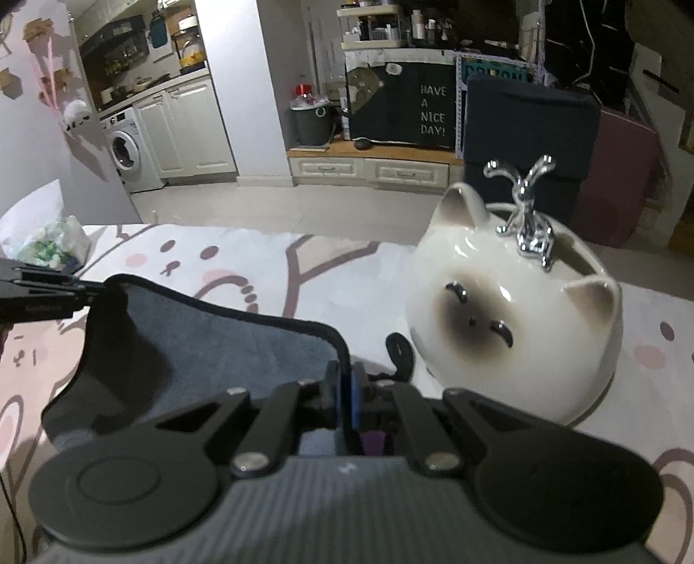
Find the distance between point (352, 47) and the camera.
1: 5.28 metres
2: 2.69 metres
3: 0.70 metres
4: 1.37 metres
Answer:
4
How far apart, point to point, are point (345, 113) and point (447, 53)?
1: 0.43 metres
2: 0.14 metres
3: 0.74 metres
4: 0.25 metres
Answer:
3
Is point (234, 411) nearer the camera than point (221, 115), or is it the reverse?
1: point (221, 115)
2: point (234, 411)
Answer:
2
